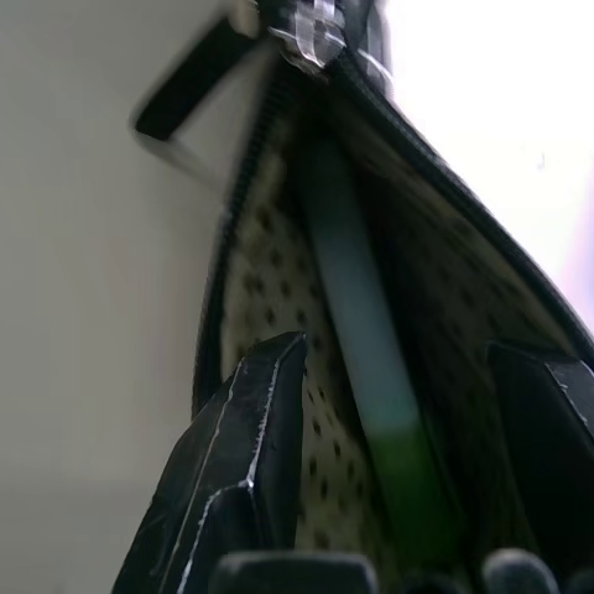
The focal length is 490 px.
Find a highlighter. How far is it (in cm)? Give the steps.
Pixel: (379, 408)
Opposite edges: (345, 359), (398, 344)
Span in the image = sqrt((398 - 345)^2 + (359 - 344)^2) = 55 px
Actual span ≈ 1.6 cm
Distance = focal length * actual span / span in the image = 490 * 1.6 / 55 = 14.3 cm
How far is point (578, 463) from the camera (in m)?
0.064
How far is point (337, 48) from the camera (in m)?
0.087
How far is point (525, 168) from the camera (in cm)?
28.4
